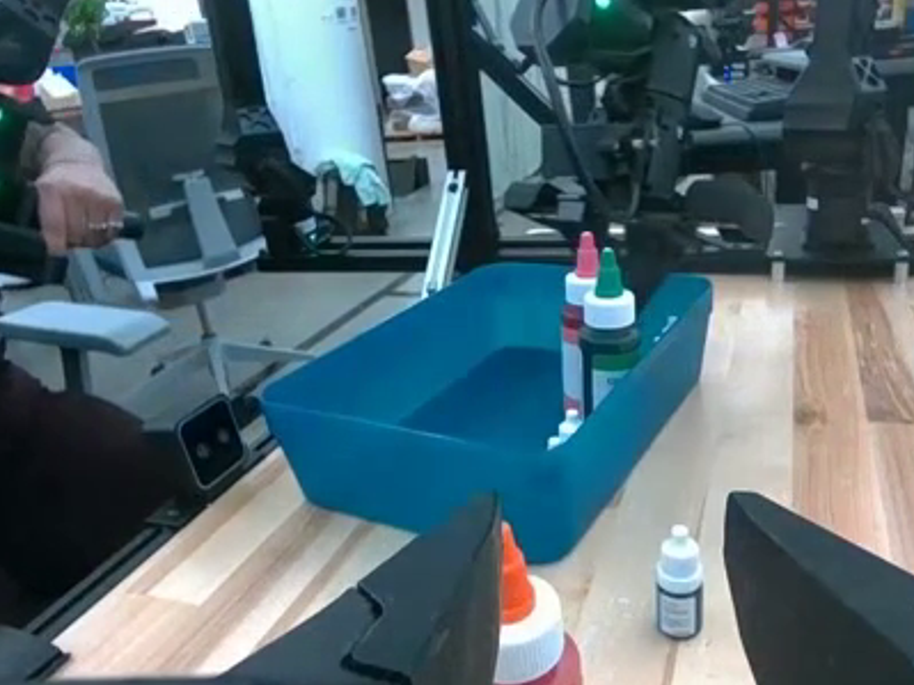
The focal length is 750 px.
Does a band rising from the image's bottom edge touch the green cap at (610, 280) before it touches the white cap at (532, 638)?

no

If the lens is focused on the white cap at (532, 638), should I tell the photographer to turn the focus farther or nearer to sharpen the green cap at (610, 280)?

farther

